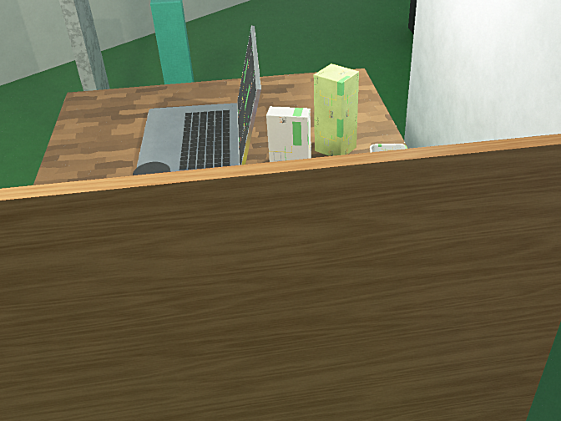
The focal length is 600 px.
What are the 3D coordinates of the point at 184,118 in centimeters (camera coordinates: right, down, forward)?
(-24.1, -23.2, 151.8)

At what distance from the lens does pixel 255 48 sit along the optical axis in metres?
1.34

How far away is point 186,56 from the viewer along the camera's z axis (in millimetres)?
2869

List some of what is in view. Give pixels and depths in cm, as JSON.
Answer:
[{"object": "box", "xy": [336, 110], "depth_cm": 128.7}, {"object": "laptop", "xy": [205, 127], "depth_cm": 147.5}]

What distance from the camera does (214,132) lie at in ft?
4.78

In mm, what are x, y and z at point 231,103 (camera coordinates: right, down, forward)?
(-129, -285, 1599)

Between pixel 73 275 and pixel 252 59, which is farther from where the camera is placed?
pixel 252 59

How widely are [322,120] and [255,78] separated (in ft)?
0.62

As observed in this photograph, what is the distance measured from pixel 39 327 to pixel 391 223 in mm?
406

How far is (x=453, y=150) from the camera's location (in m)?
0.61

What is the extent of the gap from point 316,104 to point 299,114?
0.489 ft

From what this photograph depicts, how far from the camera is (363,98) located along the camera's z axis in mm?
1588

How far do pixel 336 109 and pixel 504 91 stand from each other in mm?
348

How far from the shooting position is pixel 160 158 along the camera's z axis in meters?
1.37

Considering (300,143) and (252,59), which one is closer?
(300,143)

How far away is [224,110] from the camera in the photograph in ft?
5.05

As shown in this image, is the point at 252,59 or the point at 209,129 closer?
the point at 252,59

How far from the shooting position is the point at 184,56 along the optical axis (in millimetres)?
2868
